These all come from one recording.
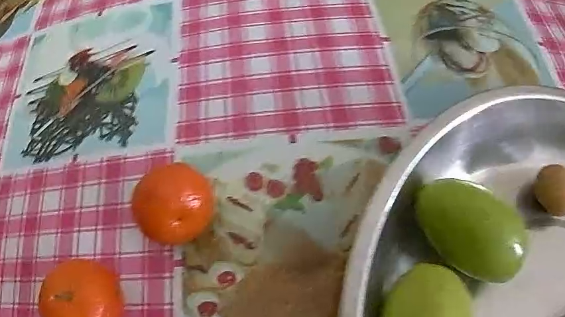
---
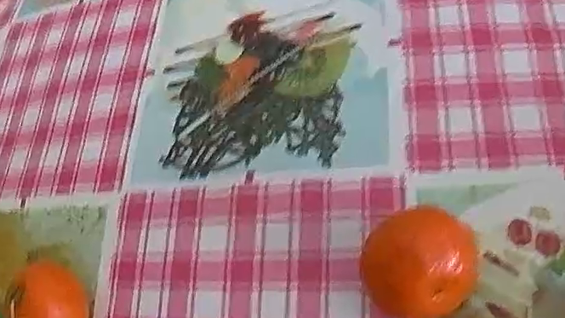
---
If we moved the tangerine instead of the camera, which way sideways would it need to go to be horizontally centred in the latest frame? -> Left
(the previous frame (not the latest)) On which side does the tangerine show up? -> Left
